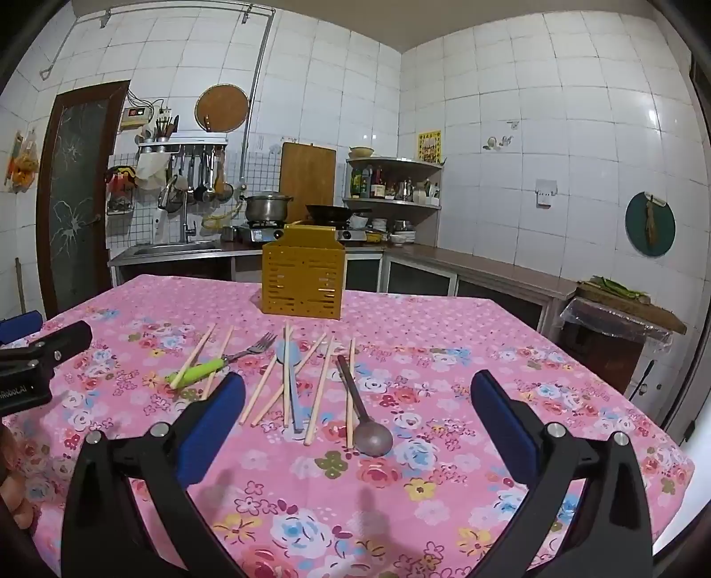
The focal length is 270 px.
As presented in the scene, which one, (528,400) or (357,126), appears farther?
(357,126)

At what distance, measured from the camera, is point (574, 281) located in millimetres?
1175

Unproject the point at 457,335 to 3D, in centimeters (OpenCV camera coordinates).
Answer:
(18.8, 8.0, 48.5)

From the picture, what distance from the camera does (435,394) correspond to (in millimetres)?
303

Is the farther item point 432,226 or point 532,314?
point 432,226

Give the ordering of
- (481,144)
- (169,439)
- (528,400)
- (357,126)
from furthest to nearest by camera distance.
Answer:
(357,126) > (481,144) > (528,400) > (169,439)

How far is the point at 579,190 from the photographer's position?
1.09m

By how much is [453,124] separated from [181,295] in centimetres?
209.1

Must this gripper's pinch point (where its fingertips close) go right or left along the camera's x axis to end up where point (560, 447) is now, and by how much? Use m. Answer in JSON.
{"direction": "right", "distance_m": 0.056}

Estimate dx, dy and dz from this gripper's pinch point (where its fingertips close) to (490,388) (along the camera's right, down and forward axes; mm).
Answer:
(48, -1, -41)

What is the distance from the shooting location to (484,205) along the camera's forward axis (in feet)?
5.42

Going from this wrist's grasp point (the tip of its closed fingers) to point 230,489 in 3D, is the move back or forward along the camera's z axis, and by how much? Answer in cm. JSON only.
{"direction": "forward", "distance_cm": 1.9}

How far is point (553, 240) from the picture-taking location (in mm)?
1292

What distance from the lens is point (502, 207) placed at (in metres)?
1.54

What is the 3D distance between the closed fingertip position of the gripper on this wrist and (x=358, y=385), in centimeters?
19.7

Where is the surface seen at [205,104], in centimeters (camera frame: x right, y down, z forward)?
(-97.0, -120.3, 125.2)

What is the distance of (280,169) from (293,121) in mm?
383

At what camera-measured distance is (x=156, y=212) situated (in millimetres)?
1273

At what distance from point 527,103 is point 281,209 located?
1.73m

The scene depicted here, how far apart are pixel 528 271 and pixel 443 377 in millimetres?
1312

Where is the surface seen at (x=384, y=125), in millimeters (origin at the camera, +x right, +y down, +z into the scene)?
(244, -1471, 2096)

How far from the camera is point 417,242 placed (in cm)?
216.2

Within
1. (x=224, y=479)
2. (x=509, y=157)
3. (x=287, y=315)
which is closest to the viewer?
(x=224, y=479)

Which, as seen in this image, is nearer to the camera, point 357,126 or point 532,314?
point 532,314

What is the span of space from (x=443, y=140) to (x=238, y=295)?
197.2 cm

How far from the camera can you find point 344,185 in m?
2.04

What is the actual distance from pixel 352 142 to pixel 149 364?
215.5 centimetres
